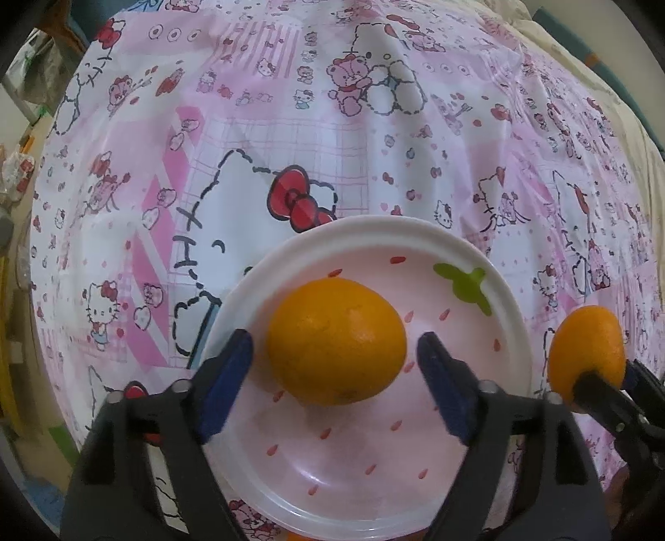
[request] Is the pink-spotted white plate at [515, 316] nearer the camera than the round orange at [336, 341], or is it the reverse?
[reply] the round orange
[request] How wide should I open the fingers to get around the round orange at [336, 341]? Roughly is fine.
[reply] 58 mm
